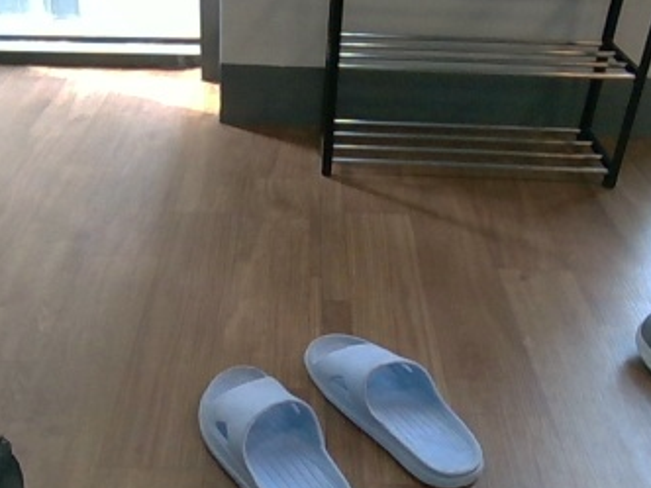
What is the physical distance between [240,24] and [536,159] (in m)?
0.575

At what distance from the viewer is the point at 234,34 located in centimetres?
141.4

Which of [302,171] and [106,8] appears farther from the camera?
[106,8]

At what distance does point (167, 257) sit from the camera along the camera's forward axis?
108.2 cm

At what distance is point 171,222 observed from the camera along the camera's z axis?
1.175m

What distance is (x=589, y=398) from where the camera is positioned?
87.5 centimetres

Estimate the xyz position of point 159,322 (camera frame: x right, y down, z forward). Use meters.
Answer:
(-0.204, 0.097, 0.949)

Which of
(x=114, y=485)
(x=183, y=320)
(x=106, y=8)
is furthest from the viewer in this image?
(x=106, y=8)

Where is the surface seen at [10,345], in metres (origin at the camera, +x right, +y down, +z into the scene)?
(-0.371, 0.119, 0.890)

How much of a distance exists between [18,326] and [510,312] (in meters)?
0.613

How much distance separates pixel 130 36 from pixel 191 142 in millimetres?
587

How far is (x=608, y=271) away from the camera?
3.630ft

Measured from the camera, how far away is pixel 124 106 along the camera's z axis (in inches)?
62.55

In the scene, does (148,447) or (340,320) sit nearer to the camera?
(148,447)

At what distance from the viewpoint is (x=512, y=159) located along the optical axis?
142.5cm

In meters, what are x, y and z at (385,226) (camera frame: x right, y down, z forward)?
(0.088, -0.025, 1.193)

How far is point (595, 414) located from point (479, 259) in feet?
1.052

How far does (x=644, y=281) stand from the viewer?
3.579 feet

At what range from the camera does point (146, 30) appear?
6.157 feet

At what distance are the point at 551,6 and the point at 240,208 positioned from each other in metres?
0.667

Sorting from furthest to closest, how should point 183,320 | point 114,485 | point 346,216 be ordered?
point 346,216
point 183,320
point 114,485

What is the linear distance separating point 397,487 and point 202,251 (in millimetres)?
484

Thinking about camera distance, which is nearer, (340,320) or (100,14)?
(340,320)
